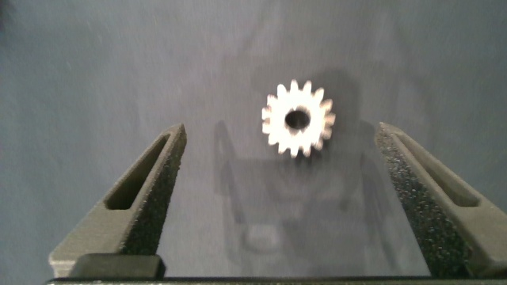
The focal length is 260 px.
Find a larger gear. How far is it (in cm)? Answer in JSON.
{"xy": [302, 131], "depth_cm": 15.7}
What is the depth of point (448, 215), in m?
0.075
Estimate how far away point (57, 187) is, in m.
0.210
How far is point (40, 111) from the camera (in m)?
0.201
